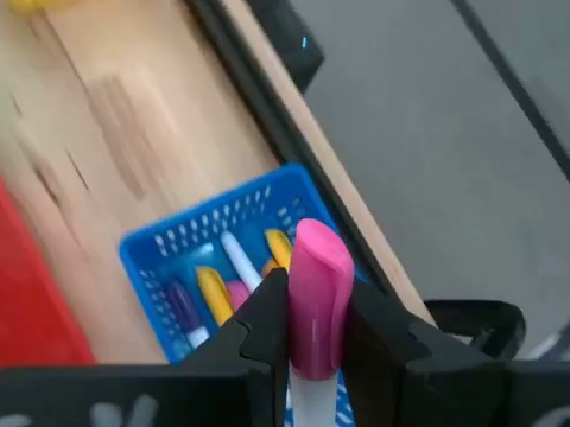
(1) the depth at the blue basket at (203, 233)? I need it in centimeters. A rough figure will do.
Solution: Depth: 24 cm.
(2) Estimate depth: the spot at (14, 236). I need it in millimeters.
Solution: Somewhere near 224 mm.
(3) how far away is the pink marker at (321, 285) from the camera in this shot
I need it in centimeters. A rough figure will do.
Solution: Looks like 8 cm.
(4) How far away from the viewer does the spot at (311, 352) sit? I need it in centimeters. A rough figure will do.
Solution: Its depth is about 8 cm.
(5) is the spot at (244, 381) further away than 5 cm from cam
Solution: No
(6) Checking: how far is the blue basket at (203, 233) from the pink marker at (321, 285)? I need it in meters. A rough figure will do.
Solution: approx 0.17 m
